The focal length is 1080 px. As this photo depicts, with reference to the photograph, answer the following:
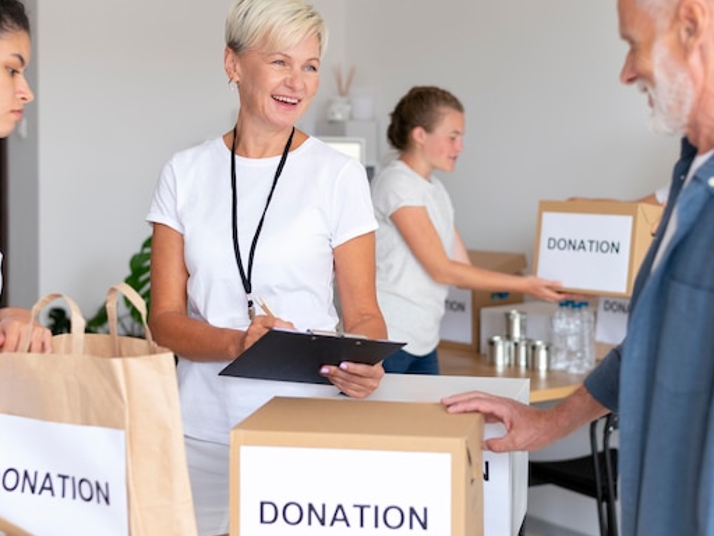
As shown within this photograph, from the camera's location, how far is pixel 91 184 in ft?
17.8

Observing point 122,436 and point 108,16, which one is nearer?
point 122,436

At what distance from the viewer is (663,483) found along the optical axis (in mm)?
1291

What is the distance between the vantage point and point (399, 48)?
5.50 meters

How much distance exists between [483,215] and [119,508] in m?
3.71

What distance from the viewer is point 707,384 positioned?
123 centimetres

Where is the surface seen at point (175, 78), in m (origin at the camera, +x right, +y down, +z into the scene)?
(-0.95, -0.99, 5.65)

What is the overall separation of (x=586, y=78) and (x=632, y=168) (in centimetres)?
46

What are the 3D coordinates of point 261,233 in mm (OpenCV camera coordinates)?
(-178, -64, 2016)

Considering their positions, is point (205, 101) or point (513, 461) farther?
point (205, 101)

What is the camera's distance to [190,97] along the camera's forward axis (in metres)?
5.71

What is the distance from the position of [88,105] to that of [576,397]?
13.7ft

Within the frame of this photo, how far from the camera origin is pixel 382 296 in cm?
360

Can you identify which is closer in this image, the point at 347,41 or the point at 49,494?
the point at 49,494

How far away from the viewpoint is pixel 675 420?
1.27 meters

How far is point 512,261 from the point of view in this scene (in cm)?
436

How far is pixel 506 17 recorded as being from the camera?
4862 mm

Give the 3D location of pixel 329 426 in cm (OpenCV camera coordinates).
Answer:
(-4, 21, 147)

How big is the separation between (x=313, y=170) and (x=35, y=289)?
3.64m

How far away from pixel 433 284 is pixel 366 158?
2051mm

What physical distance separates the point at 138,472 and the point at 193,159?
82 centimetres

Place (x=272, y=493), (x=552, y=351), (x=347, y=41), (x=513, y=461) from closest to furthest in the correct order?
(x=272, y=493), (x=513, y=461), (x=552, y=351), (x=347, y=41)

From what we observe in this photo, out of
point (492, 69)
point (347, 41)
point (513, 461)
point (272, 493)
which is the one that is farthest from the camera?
point (347, 41)
